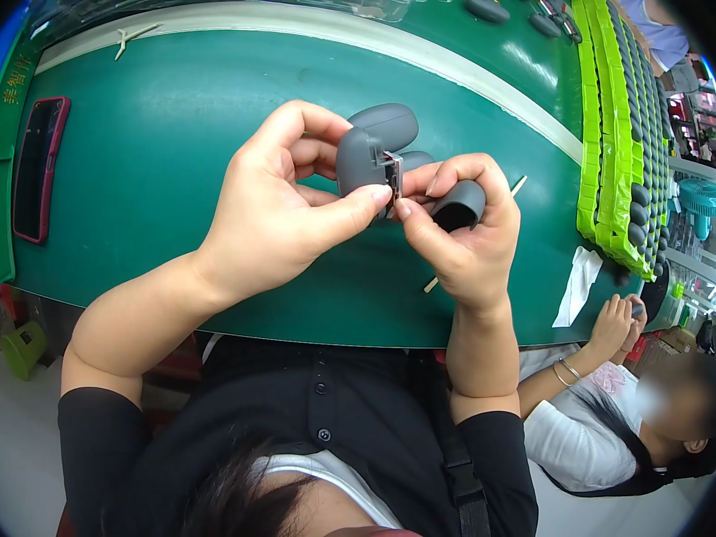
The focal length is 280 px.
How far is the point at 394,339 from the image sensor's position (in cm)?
28.5

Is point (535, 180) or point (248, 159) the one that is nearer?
point (248, 159)

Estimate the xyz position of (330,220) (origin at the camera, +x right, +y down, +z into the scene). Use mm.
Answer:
(-13, -24, 135)

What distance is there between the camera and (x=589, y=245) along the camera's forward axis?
1.122ft

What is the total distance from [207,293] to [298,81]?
0.19 m

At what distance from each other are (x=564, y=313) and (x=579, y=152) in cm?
27.0

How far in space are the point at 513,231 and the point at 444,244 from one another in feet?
0.16

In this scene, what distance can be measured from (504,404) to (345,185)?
29.3 centimetres

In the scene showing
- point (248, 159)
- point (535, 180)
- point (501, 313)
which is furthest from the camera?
point (535, 180)

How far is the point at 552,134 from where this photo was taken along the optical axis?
10.76 inches

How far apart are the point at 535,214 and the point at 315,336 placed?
0.32 m

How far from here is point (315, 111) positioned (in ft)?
0.43

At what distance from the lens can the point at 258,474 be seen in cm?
13.5

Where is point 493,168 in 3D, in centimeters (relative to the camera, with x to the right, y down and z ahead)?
(8.0, -5.8, 13.9)

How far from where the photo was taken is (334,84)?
20.4 centimetres

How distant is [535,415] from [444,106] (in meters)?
0.48

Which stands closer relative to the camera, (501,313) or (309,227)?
(309,227)

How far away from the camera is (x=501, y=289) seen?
181mm

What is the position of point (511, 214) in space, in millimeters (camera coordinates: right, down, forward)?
(96, -34, 149)

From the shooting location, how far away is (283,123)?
0.12 m

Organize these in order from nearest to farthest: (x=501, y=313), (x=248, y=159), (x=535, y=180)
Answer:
(x=248, y=159)
(x=501, y=313)
(x=535, y=180)

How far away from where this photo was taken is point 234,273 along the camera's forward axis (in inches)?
5.30
